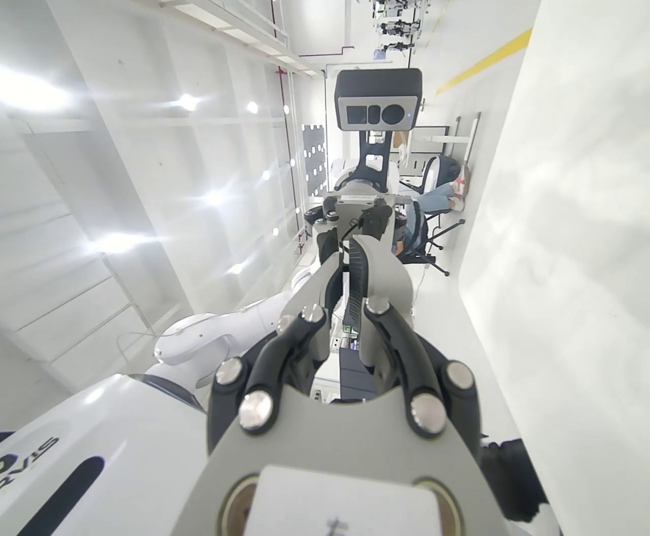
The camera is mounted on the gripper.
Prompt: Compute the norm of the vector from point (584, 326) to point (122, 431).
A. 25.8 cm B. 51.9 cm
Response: B

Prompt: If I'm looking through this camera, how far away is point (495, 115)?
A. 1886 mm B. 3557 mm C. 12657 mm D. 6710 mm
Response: A

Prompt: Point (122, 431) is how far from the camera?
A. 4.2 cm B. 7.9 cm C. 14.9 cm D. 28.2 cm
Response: D

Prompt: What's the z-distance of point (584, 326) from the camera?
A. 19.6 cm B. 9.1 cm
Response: A

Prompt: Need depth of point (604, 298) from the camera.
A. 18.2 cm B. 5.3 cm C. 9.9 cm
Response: A

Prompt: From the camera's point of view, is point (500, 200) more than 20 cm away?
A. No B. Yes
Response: B

